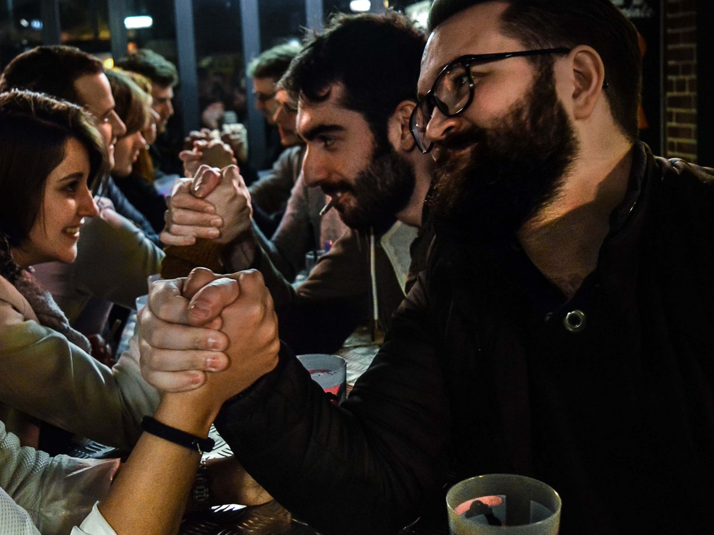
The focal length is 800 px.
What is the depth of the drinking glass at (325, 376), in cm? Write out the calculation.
Endpoints: (297, 355), (342, 402)
Real size ≈ 11.5 cm
Size in the image = √((342 − 297)² + (402 − 355)²) = 65 px
Depth = focal length × real size / size in the image = 800 × 11.5 / 65 = 141.5 cm
